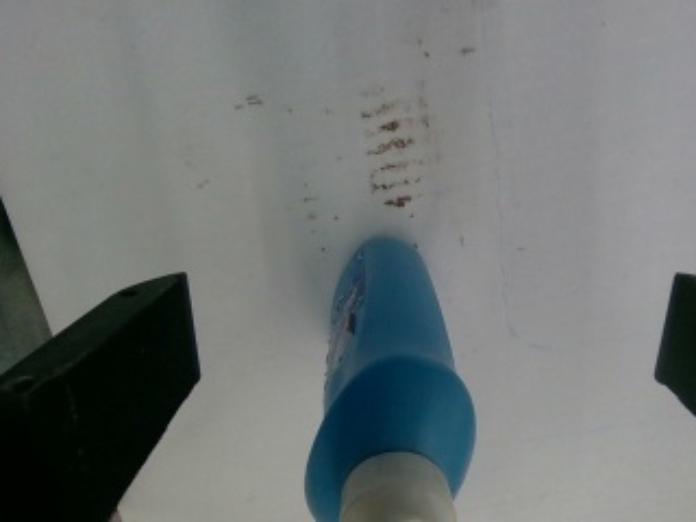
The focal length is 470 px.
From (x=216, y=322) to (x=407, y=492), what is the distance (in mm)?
219

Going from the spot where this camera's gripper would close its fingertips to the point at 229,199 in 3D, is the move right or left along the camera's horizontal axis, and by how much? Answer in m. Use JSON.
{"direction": "left", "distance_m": 0.089}

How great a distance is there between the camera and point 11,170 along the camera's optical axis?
0.296m

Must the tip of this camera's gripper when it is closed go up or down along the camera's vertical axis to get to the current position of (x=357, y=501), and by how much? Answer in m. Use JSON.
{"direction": "down", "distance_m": 0.060}

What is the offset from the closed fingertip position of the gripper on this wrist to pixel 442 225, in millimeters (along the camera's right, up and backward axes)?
(43, 29, -184)

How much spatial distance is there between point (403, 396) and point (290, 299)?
0.566 feet

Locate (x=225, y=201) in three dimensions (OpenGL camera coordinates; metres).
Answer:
(-0.075, 0.037, -0.297)

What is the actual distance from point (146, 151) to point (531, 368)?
0.287m

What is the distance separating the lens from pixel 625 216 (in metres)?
0.289

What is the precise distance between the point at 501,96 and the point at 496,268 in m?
0.107

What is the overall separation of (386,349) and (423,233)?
145mm

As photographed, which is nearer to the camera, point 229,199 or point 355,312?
point 355,312

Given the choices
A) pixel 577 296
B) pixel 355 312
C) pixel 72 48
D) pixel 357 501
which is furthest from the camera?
pixel 577 296

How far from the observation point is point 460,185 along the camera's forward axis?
0.946 ft

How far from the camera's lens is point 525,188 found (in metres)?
0.287

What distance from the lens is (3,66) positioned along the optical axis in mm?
279

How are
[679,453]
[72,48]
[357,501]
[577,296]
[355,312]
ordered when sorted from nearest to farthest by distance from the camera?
1. [357,501]
2. [355,312]
3. [72,48]
4. [577,296]
5. [679,453]

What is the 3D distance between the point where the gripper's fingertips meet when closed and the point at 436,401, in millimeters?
58

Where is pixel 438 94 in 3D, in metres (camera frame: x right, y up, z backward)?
(0.053, 0.098, -0.274)

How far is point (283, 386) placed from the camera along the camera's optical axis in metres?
0.332

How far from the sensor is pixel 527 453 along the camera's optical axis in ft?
1.121

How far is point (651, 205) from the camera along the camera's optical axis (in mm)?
286

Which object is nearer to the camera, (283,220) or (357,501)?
(357,501)

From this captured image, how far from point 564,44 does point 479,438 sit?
26.7 centimetres

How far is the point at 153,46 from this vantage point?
27.3 cm

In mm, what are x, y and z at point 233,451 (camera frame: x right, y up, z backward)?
(-82, -138, -348)
